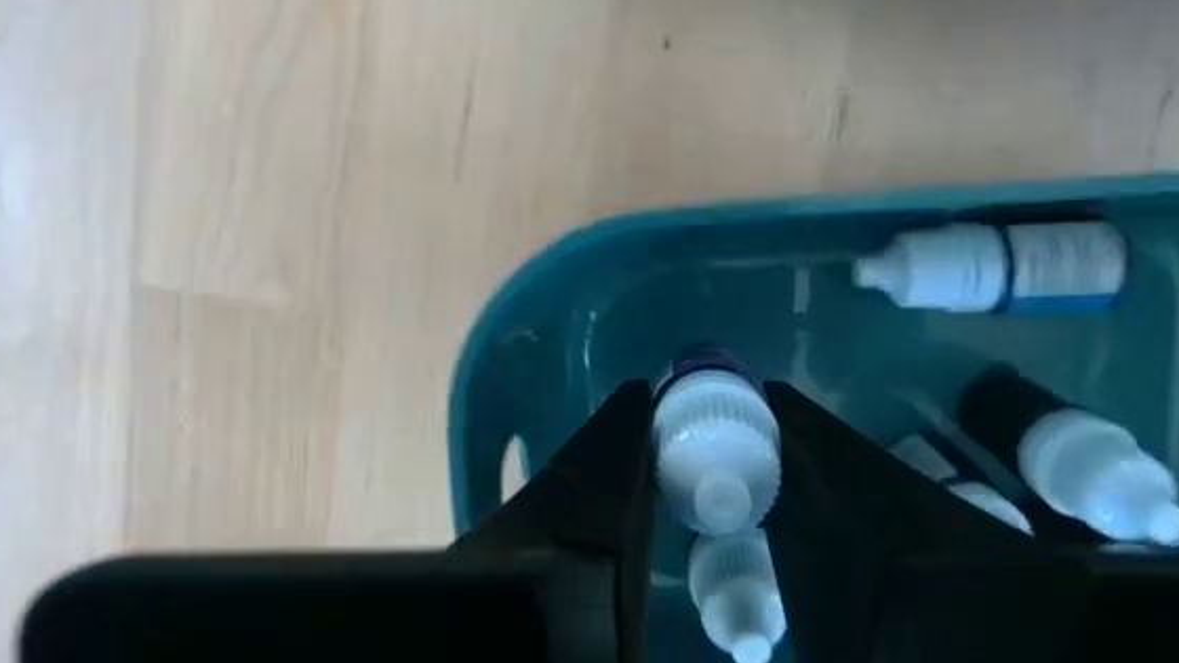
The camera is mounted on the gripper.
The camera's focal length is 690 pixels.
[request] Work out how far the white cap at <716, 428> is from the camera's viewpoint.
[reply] Around 8.2 centimetres
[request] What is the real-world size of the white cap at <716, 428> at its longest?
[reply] Around 2.1 centimetres
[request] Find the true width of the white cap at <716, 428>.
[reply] Around 1.5 centimetres
